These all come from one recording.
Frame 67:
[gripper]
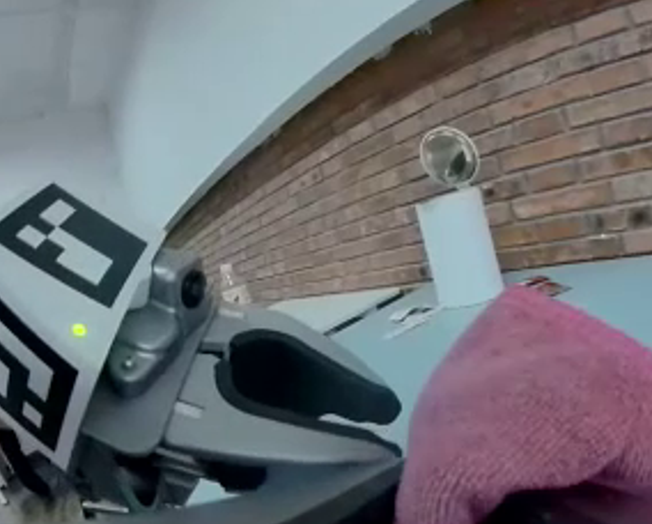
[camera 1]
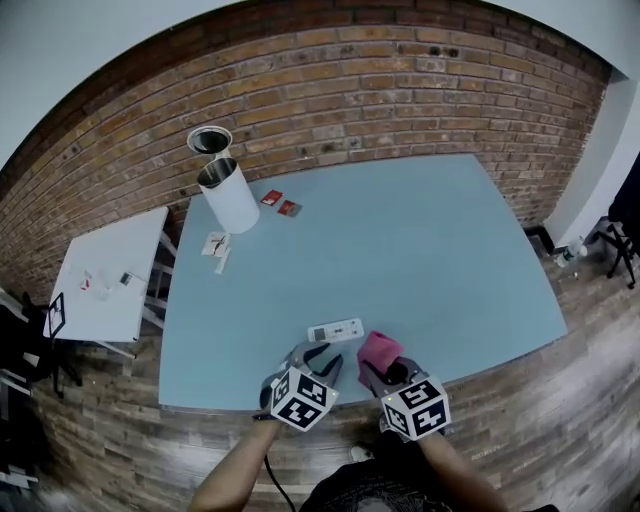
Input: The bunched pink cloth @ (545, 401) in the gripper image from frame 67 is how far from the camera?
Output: Approx. 6.4 centimetres.
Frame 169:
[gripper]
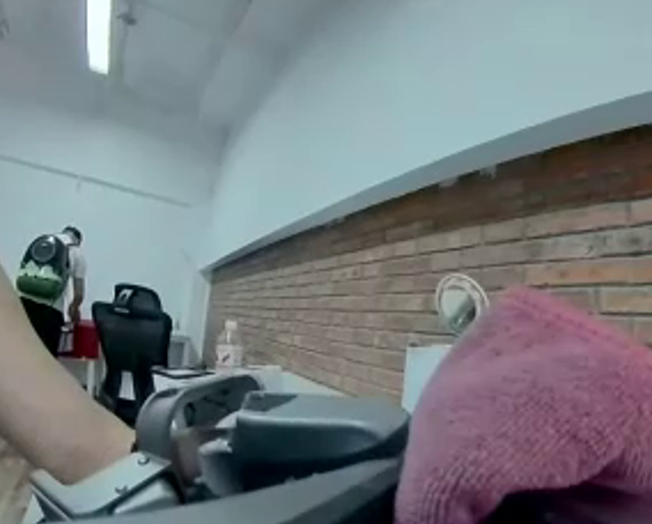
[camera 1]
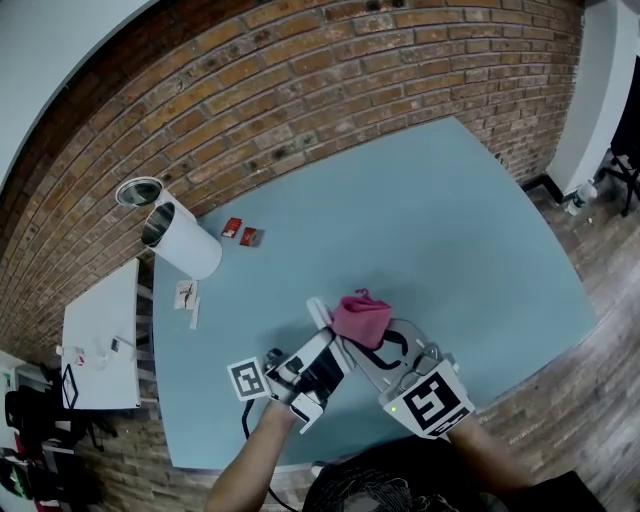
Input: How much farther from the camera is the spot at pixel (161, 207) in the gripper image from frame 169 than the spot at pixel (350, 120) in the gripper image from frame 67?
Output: 289.1 centimetres.
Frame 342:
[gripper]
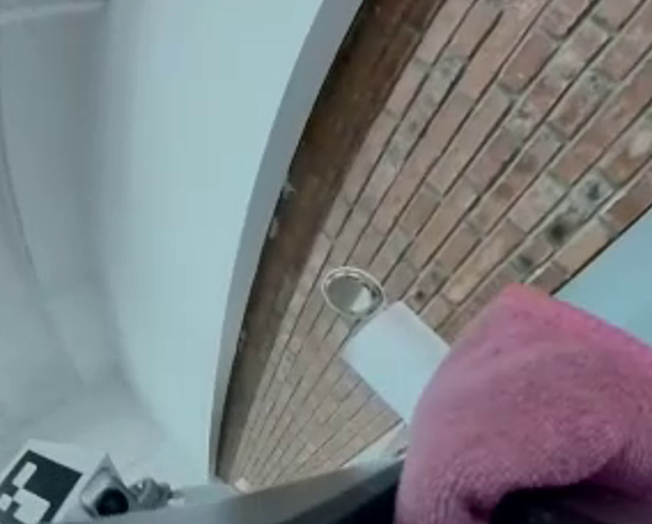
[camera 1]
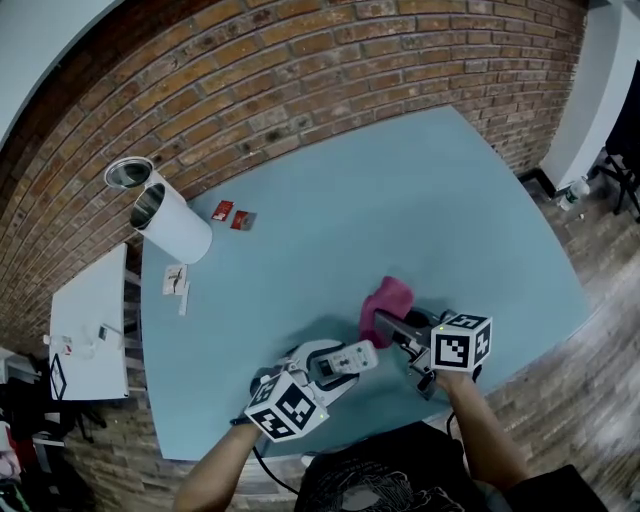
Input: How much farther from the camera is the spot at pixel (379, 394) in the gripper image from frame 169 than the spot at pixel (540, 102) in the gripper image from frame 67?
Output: 41.7 centimetres.
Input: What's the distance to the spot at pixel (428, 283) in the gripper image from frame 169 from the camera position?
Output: Approx. 94.0 centimetres.
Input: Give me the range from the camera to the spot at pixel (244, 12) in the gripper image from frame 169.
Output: Approx. 258.9 centimetres.
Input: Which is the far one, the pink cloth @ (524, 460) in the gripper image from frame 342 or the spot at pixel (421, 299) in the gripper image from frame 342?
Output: The spot at pixel (421, 299) in the gripper image from frame 342.
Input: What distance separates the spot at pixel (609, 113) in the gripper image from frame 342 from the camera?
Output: Approx. 39.6 centimetres.
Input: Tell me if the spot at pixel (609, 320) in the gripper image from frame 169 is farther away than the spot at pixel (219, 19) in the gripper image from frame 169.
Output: No.
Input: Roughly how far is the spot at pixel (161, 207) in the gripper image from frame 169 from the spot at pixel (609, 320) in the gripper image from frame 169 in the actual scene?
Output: Approx. 428.5 centimetres.
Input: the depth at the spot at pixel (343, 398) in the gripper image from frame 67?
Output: Approx. 19.0 centimetres.
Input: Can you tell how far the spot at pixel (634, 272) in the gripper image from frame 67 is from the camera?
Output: Approx. 44.0 centimetres.
